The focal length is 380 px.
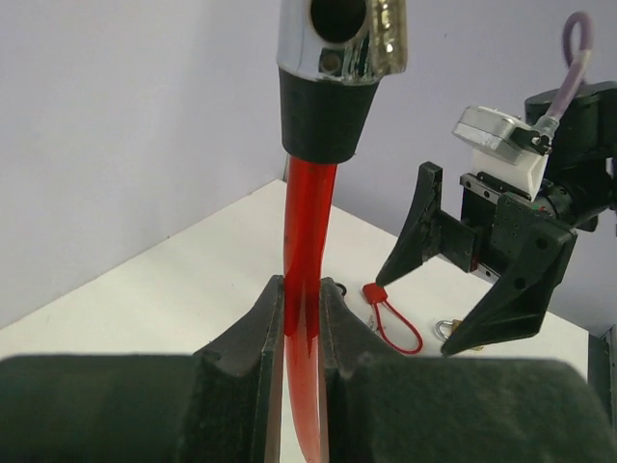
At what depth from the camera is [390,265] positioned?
1.143 ft

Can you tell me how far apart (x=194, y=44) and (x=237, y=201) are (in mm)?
338

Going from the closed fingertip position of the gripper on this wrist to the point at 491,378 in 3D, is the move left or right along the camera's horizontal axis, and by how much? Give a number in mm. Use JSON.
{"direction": "right", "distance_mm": 20}

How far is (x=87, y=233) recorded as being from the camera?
0.530 metres

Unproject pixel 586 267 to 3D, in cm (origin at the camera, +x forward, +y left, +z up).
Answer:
(67.2, -50.0, -5.5)

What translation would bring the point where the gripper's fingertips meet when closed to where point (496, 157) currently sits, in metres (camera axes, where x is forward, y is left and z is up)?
(0.122, -0.139, 0.076)

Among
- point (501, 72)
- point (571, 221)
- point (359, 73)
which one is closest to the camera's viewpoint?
point (359, 73)

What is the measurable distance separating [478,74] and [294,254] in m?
0.655

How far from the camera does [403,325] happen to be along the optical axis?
1.973ft

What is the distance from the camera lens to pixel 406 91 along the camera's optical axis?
707mm

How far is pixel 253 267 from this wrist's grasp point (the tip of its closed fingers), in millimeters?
514

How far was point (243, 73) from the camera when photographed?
2.103 feet

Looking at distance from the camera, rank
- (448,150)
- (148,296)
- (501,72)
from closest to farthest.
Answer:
(148,296)
(501,72)
(448,150)

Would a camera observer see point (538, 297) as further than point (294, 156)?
Yes

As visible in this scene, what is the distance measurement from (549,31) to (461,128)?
1.455 feet

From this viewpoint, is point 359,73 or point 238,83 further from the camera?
point 238,83

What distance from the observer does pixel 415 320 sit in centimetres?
61.3

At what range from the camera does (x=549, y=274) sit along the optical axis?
25.1 centimetres

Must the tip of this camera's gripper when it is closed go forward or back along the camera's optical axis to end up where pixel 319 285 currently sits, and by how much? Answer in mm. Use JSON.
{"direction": "back", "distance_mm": 26}

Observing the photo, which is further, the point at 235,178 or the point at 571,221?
the point at 235,178

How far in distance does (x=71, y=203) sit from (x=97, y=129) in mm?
102

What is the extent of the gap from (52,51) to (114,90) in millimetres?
80

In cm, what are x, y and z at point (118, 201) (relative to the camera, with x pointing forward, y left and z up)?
(54.8, 28.4, 5.3)

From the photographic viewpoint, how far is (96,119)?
462mm

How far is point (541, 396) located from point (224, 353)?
0.189 feet

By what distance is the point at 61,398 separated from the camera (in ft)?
0.104

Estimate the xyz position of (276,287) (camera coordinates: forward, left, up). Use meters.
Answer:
(0.126, 0.012, -0.017)
